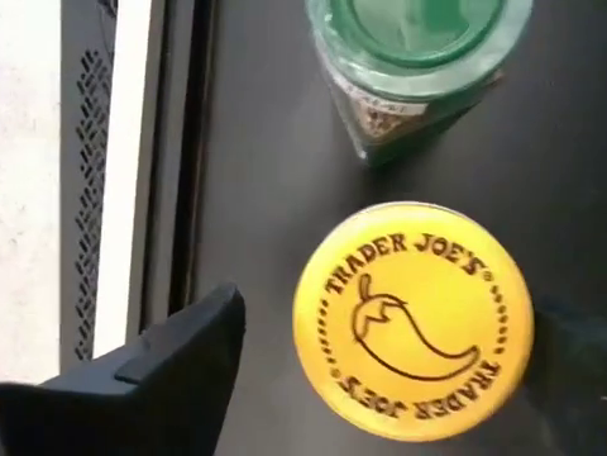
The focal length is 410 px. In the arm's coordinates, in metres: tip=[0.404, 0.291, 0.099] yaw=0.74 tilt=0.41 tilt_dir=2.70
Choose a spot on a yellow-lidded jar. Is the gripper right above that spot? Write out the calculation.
Yellow-lidded jar: at (414, 321)
Going straight down, the gripper lands at: (369, 303)
Error right in the image ~ 0.011 m
Error up in the image ~ 0.002 m
Image right, in the arm's axes = (cos(yaw), sin(yaw)) = (cos(0.74), sin(0.74)) = (0.738, 0.674)
Image up, in the arm's axes = (-sin(yaw), cos(yaw)) = (-0.674, 0.738)
Move = error right * image right + error up * image up = 0.011 * (0.738, 0.674) + 0.002 * (-0.674, 0.738) = (0.007, 0.009) m
Target = tip + move = (0.404, 0.291) + (0.007, 0.009) = (0.411, 0.300) m
Length of the move = sqrt(0.007**2 + 0.009**2) = 0.011 m
Lined up (within 0.02 m)? 0.011 < 0.02, so yes
